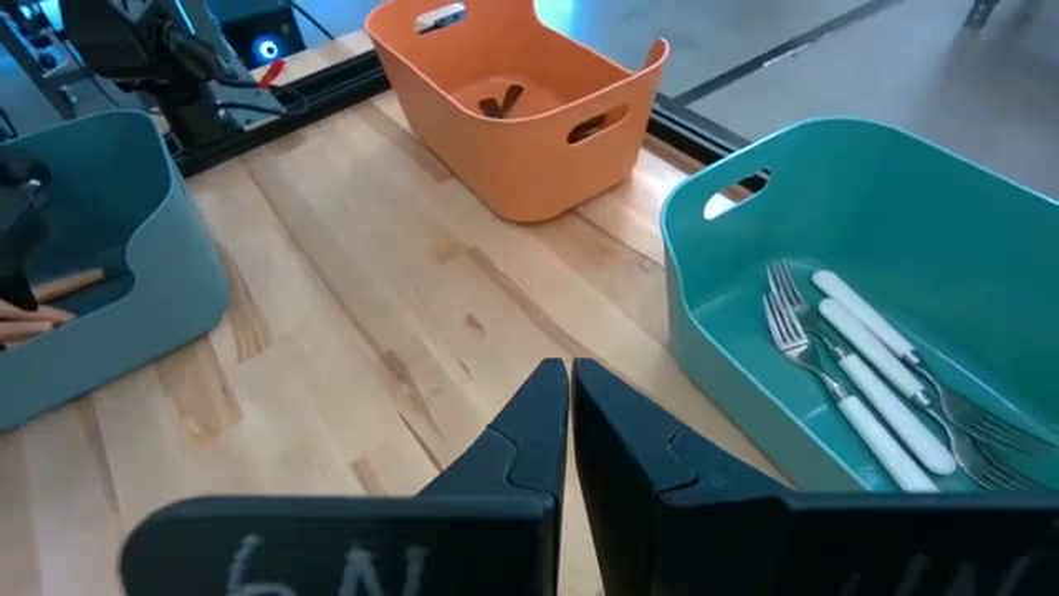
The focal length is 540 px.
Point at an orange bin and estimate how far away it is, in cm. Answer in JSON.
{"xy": [538, 156], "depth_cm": 41.2}
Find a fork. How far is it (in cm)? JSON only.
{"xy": [791, 341], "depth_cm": 37.3}
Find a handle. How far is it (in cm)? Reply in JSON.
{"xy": [929, 449], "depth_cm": 31.3}
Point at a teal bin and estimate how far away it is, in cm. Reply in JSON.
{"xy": [877, 209], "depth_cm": 36.7}
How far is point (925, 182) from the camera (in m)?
0.334
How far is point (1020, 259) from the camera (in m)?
0.307
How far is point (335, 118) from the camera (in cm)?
63.1
